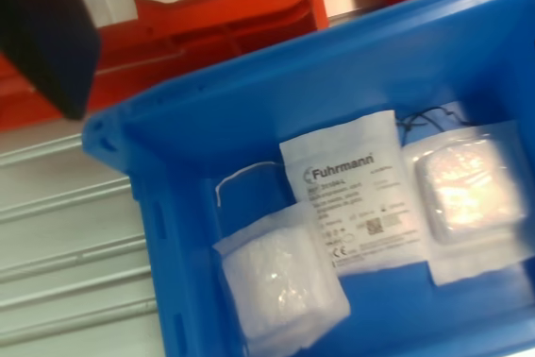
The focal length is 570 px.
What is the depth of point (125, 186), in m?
0.386
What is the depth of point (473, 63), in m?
0.317
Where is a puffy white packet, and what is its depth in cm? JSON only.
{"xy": [290, 298], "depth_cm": 30.2}
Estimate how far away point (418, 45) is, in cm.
27.6
